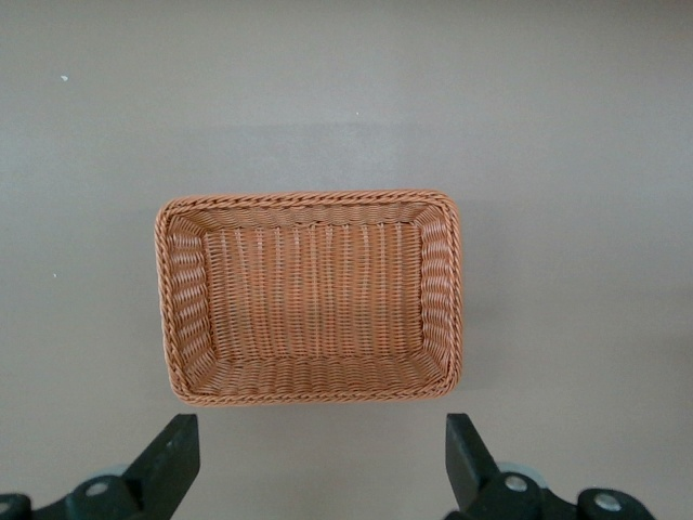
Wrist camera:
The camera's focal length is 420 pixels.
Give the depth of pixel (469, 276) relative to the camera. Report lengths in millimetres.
540 millimetres

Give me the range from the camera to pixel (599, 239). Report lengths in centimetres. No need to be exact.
54 centimetres

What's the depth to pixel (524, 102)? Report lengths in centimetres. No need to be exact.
52 centimetres

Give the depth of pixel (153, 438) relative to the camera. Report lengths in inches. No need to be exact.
22 inches

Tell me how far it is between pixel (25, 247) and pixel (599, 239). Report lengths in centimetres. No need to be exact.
73 centimetres

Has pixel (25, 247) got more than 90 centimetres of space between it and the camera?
No

